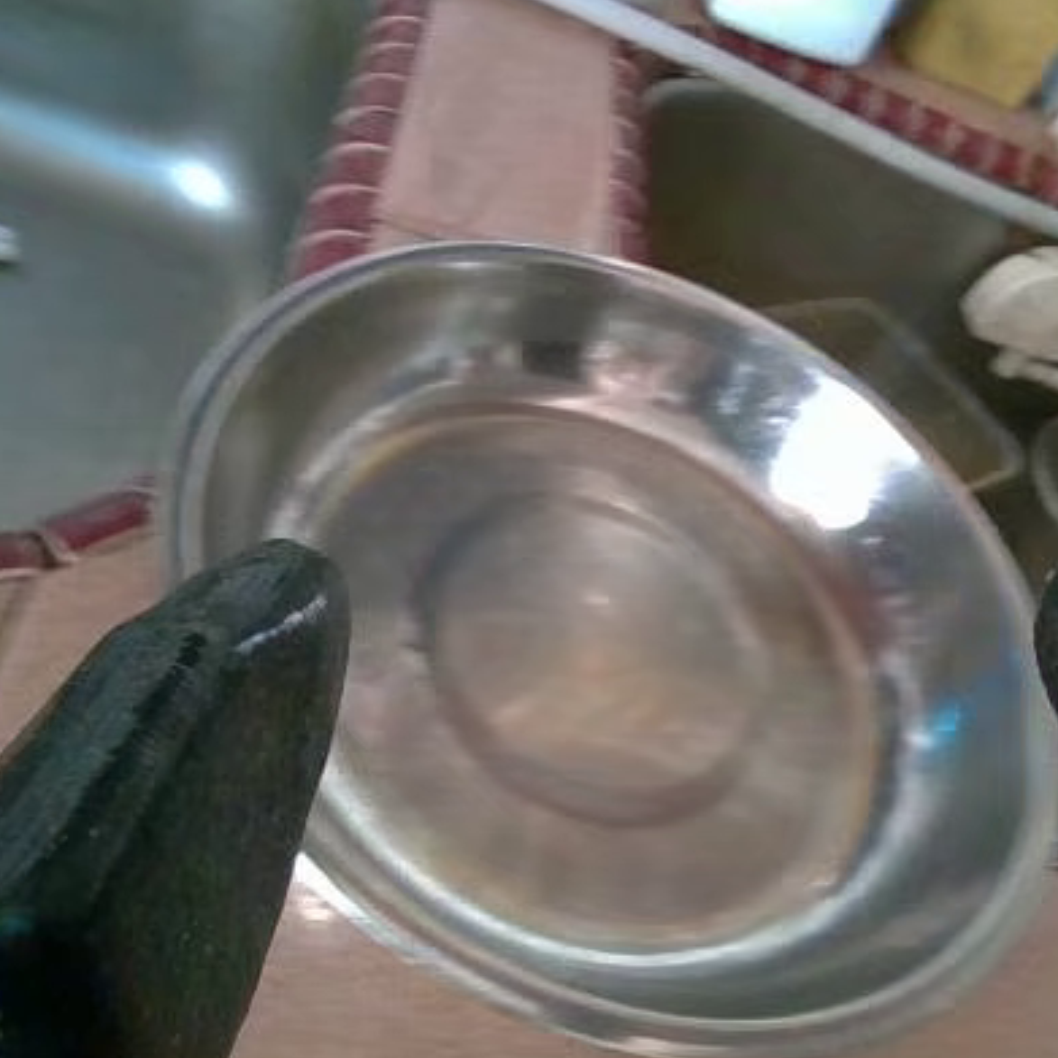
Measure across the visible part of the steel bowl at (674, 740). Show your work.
Physical size ≈ 15.0 cm
Endpoints: (435, 246), (825, 1050)
Size in the image = √((825 - 435)² + (1050 - 246)²) = 894 px
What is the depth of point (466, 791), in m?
0.176
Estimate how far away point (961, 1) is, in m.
0.460
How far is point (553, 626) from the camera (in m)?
0.205
